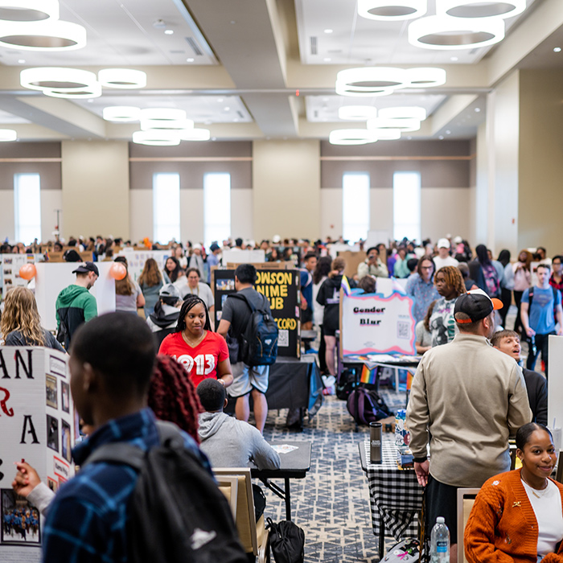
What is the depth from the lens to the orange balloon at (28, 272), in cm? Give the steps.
Edges: (27, 263), (27, 281)
Real size across the view ≈ 17.2 cm
Apparent size = 281 - 263 = 18 px
Focal length ≈ 680 px
Depth = focal length · real size / apparent size = 680 · 17.2 / 18 = 649.8 cm
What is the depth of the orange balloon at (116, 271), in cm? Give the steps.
Edges: (118, 262), (118, 280)
Real size across the view ≈ 18.2 cm
Apparent size = 280 - 262 = 18 px
Depth = focal length · real size / apparent size = 680 · 18.2 / 18 = 687.6 cm
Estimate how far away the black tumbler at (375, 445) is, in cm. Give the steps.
Edges: (375, 421), (375, 463)
Real size across the view ≈ 23.8 cm
Apparent size = 463 - 421 = 42 px
Depth = focal length · real size / apparent size = 680 · 23.8 / 42 = 385.3 cm
